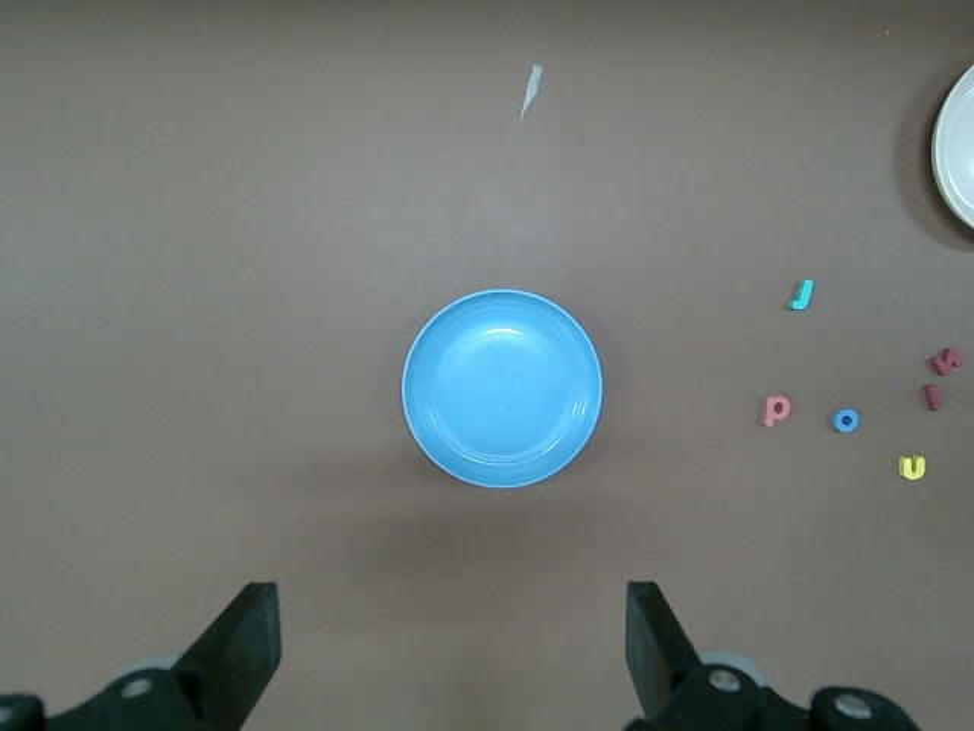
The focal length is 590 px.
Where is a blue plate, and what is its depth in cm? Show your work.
Pixel: (502, 373)
Edges: (402, 388), (601, 388)
Size in pixels = 601 - 402 = 199 px
Real size: about 19.7 cm
Depth = focal length * real size / size in pixels = 590 * 19.7 / 199 = 58.4 cm
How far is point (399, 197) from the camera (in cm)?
58.4
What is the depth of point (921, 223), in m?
0.606
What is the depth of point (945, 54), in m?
0.590
